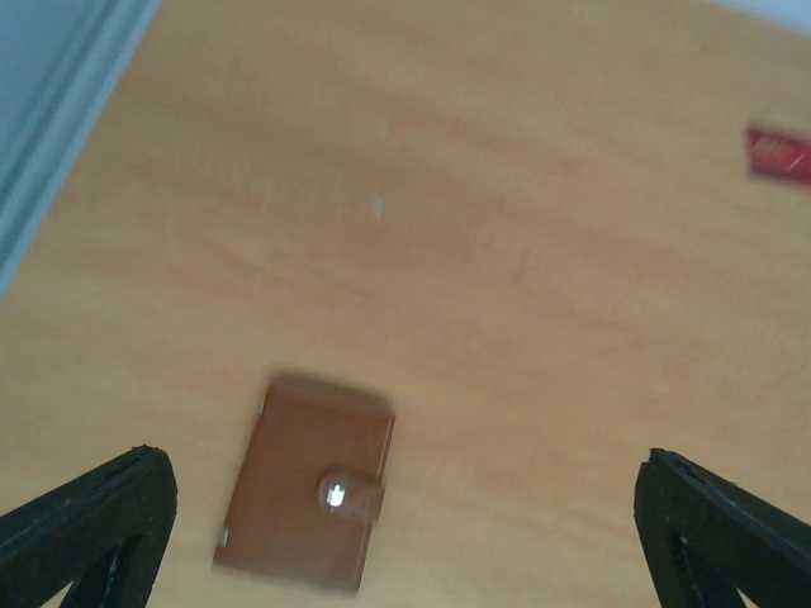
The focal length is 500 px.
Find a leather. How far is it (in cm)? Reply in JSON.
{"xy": [302, 516], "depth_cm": 28.1}
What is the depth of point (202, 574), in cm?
27.5
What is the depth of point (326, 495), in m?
0.284
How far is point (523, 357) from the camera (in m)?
0.338
